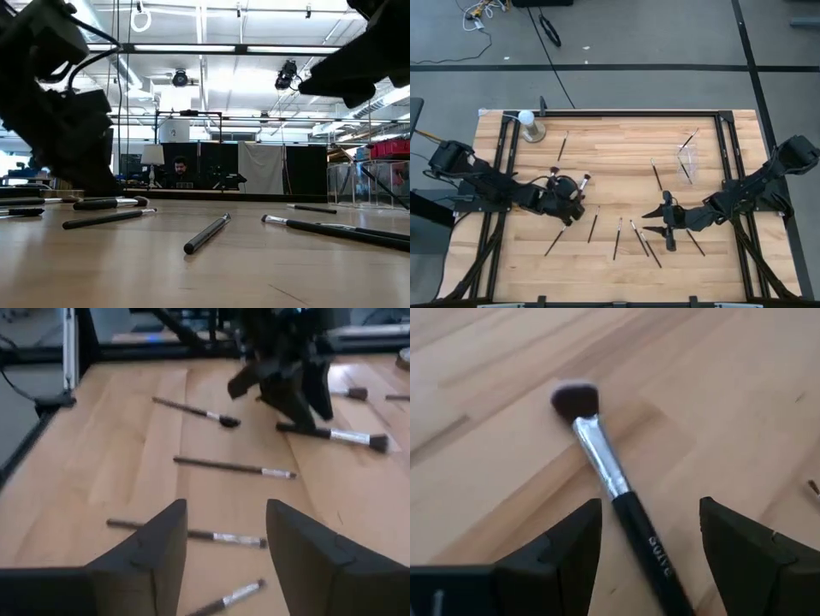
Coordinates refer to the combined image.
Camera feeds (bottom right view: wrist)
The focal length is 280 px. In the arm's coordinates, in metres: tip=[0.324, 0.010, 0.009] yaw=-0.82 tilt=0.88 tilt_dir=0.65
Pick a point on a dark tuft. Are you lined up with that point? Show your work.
Dark tuft: pixel (575, 398)
Going straight down, the gripper lands at: (647, 521)
Gap right in the picture ~ -0.036 m
Gap up in the picture ~ 0.065 m
Picture right, in the arm's axes = (cos(yaw), sin(yaw)) = (cos(-0.82), sin(-0.82)) = (0.682, -0.731)
Picture up, in the arm's axes = (-sin(yaw), cos(yaw)) = (0.731, 0.682)
Move = gap right * picture right + gap up * picture up = -0.036 * (0.682, -0.731) + 0.065 * (0.731, 0.682) = (0.023, 0.071) m
Target = tip + move = (0.324, 0.010) + (0.023, 0.071) = (0.347, 0.081) m
Distance to move = sqrt(0.023**2 + 0.071**2) = 0.075 m
Lined up (within 0.02 m)? 0.075 >= 0.02, so no
